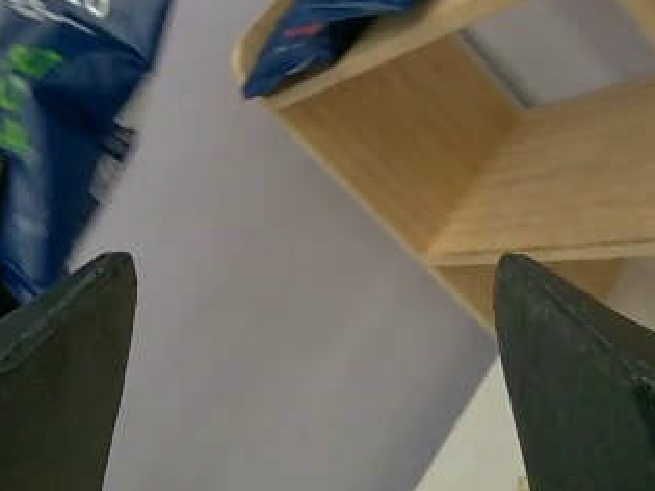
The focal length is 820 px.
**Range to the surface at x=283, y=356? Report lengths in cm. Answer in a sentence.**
Seen from the camera, the surface at x=283, y=356 lies at a depth of 89.2 centimeters.

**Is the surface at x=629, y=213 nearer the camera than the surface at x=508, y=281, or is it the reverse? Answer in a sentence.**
Comparing the surface at x=629, y=213 and the surface at x=508, y=281, the smaller distance from the camera belongs to the surface at x=508, y=281.

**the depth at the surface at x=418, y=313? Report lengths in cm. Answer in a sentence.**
From the lens, the surface at x=418, y=313 is about 97.0 centimeters away.

